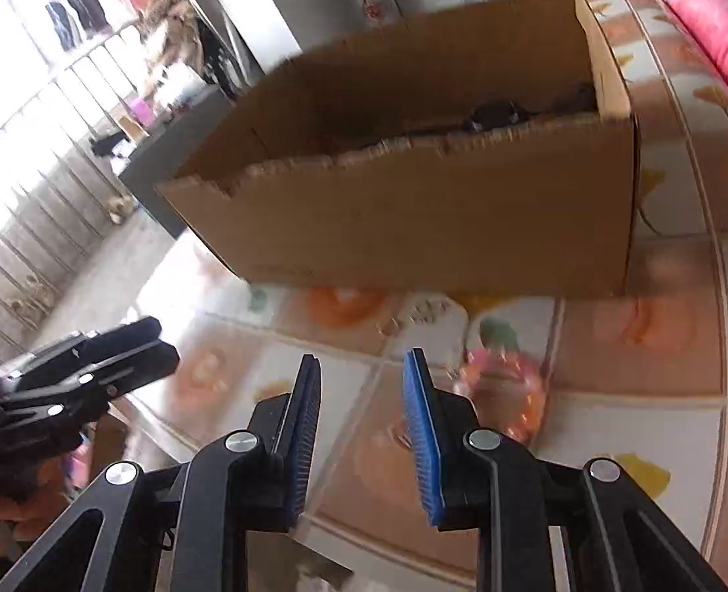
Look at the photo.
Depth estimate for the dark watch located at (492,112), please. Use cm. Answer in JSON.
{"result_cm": 31.4}

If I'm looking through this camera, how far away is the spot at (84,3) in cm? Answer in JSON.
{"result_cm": 131.0}

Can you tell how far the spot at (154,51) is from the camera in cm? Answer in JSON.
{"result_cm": 158.2}

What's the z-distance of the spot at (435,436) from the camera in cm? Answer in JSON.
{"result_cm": 8.4}

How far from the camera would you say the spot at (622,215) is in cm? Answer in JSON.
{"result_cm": 14.2}

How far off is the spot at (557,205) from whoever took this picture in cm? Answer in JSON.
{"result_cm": 15.3}

